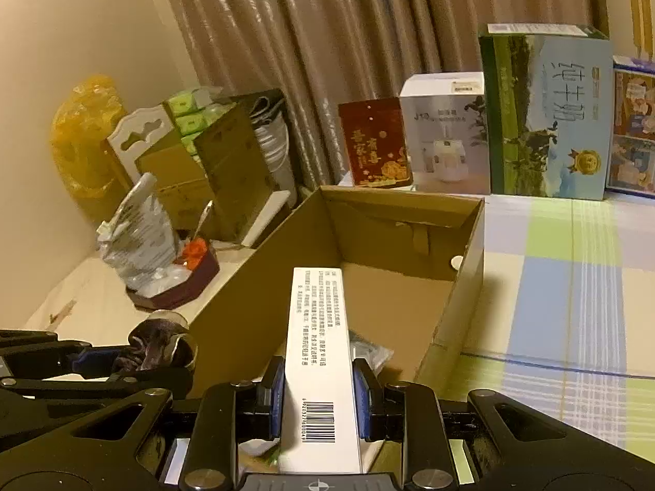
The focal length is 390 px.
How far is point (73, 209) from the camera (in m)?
1.42
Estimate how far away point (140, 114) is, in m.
1.34
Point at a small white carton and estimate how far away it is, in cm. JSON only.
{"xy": [320, 438], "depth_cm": 10.4}
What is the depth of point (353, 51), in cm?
141.4
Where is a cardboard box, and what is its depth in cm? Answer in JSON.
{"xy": [444, 106], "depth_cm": 53.5}
